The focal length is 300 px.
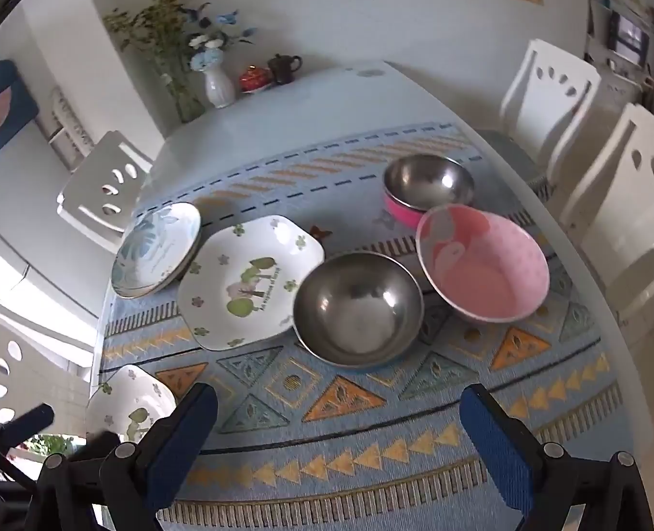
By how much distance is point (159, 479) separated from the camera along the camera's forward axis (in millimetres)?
58

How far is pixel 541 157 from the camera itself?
817mm

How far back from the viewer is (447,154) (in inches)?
18.16

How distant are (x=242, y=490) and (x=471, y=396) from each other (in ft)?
0.837

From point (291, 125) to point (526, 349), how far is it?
61.9 cm

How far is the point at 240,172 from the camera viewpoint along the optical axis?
0.538m

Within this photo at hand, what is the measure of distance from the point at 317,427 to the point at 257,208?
33.4 centimetres

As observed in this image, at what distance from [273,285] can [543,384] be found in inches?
12.75

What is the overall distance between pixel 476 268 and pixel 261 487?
33.3cm

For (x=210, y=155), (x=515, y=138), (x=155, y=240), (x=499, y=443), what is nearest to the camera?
(x=499, y=443)

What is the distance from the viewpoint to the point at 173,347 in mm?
337

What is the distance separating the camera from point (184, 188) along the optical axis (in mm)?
556

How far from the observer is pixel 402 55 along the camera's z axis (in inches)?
33.62

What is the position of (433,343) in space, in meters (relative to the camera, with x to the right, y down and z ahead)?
(0.108, 0.077, 0.280)

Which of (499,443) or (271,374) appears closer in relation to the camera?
(499,443)

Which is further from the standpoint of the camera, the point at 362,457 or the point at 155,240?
the point at 155,240

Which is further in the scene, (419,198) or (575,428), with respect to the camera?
(419,198)

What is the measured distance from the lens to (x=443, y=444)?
0.219 meters

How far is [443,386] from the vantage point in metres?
0.251

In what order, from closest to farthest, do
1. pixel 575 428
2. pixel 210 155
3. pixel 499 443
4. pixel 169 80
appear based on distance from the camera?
pixel 499 443 → pixel 575 428 → pixel 210 155 → pixel 169 80

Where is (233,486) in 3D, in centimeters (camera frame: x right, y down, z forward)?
(-9.7, 21.7, 22.6)

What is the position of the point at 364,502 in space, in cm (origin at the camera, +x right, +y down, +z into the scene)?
(3.2, 20.8, 20.1)

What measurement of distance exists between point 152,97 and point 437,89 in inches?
39.66
